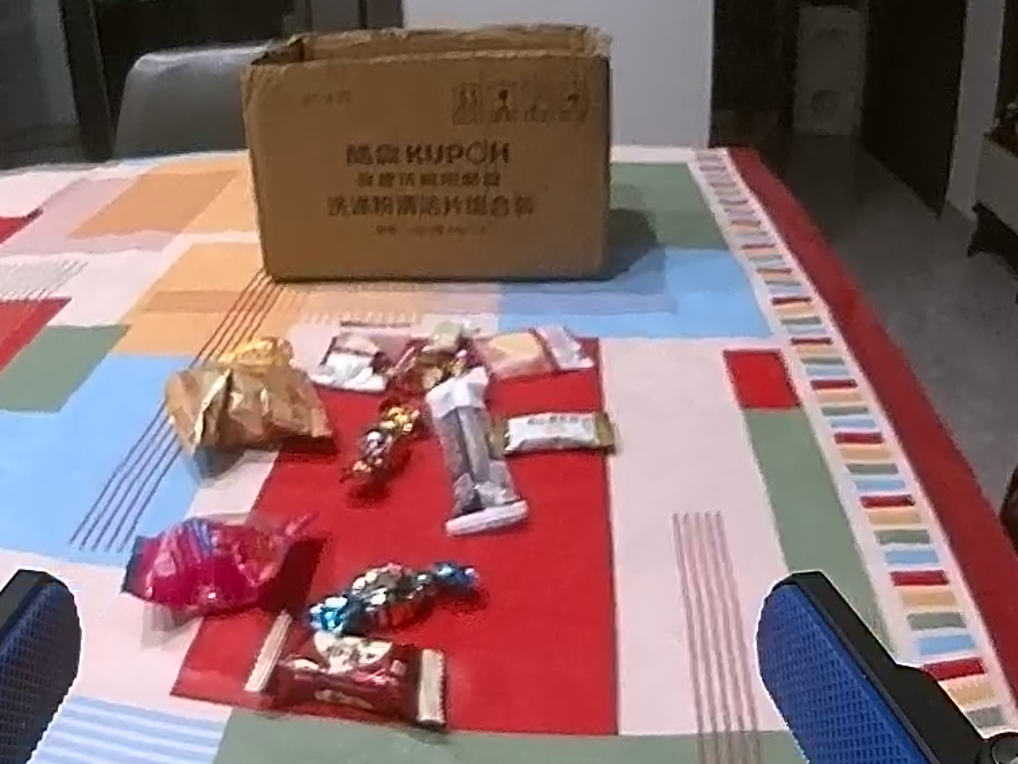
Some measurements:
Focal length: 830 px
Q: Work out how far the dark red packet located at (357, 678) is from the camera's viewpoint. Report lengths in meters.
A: 0.256
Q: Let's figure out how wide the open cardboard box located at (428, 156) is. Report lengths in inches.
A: 9.0
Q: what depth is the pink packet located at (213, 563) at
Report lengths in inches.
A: 11.8
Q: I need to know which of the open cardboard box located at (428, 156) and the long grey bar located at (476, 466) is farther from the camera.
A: open cardboard box
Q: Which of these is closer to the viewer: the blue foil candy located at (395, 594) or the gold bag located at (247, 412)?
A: blue foil candy
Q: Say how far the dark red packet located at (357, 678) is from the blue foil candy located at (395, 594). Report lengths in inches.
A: 1.7
